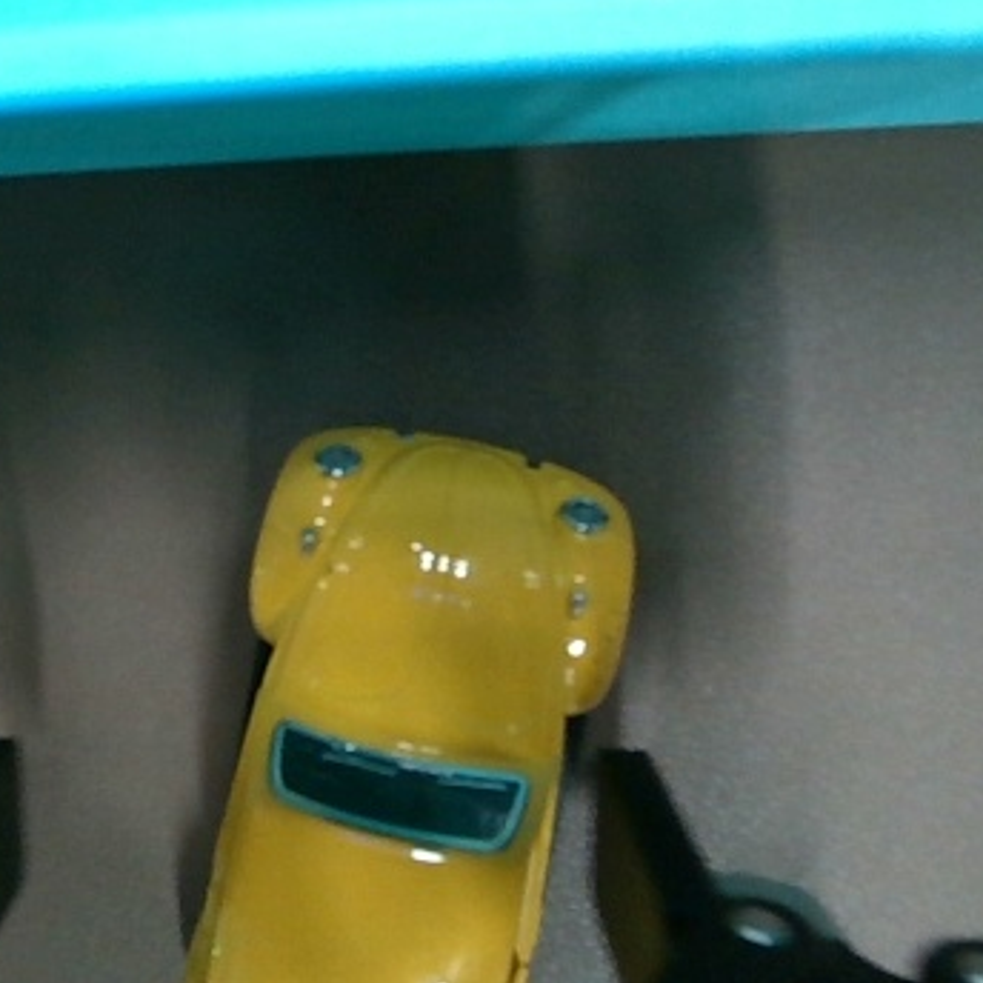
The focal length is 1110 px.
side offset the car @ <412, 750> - Right 1.4 centimetres.
